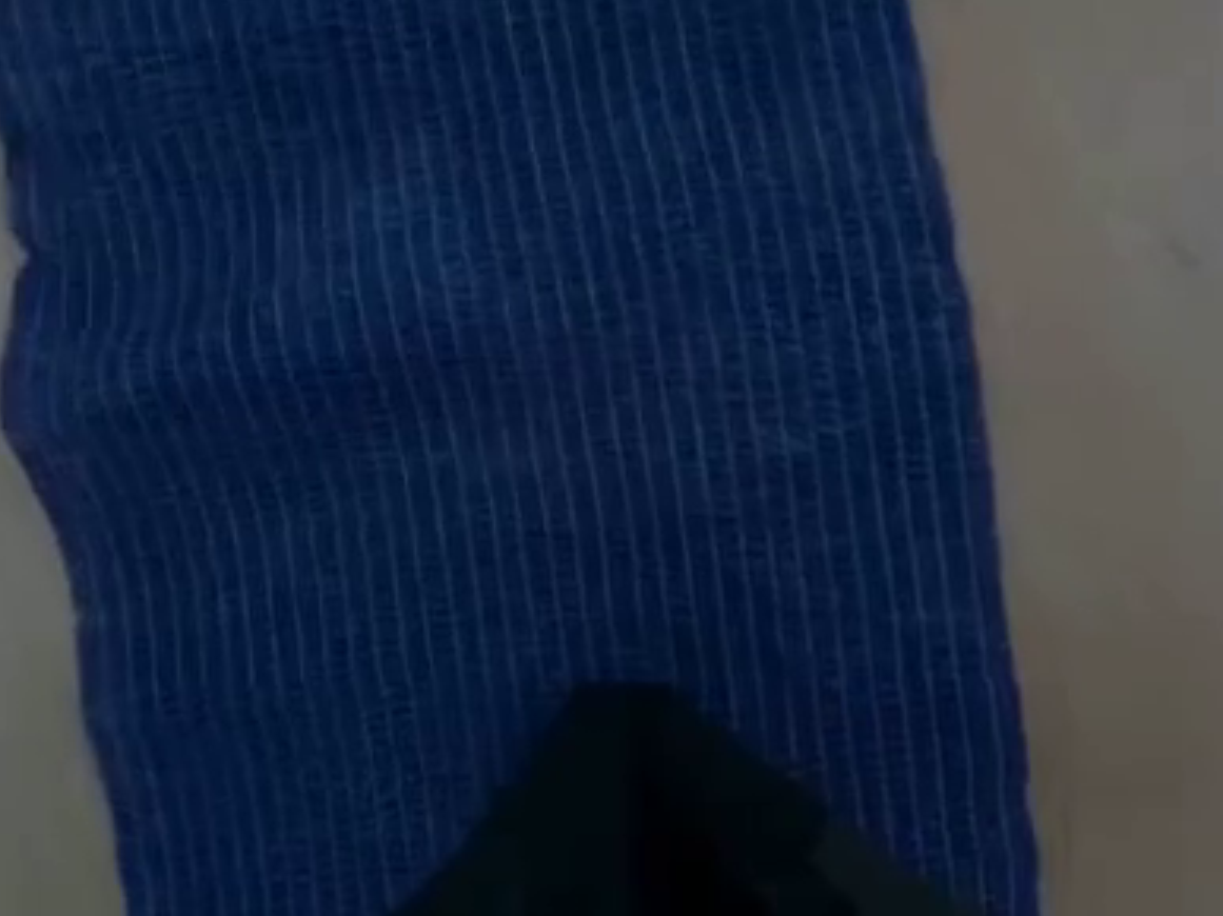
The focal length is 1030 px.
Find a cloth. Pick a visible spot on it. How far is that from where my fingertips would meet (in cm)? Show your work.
Where the fingertips would meet: at (635, 724), depth ≈ 10.9 cm
Cloth: at (494, 390), depth ≈ 10.7 cm
Forward = object depth − fingertip depth = 10.7 − 10.9 = -0.2 cm
Right of the fingertips ≈ -1.5 cm
Down from the fingertips ≈ -3.5 cm
Distance = √(forward² + right² + down²) = √((-0.2)² + (-1.5)² + (-3.5)²) = 3.8 cm
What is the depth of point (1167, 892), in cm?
10.6
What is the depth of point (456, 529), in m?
0.110
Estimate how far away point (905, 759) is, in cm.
10.6
